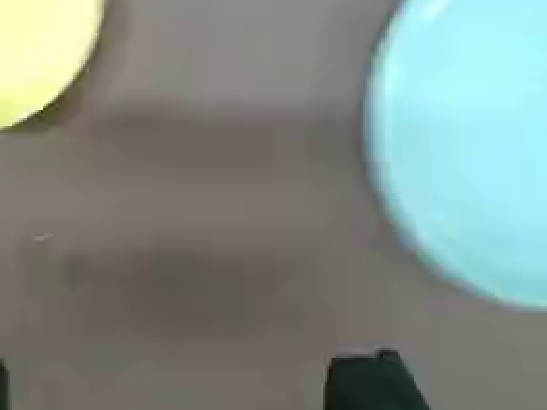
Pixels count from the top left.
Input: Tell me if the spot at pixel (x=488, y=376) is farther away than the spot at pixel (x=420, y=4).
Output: Yep.
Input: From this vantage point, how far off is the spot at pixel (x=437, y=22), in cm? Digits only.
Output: 33.7
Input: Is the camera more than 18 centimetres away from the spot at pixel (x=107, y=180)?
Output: Yep.
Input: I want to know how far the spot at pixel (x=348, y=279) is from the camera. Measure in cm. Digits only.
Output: 37.1
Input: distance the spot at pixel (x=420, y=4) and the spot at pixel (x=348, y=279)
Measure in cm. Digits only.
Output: 13.4
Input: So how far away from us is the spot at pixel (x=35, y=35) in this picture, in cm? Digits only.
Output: 32.3
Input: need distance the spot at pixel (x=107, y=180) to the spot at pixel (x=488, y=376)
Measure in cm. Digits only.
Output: 21.2
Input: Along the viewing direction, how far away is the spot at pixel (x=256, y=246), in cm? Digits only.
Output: 36.3
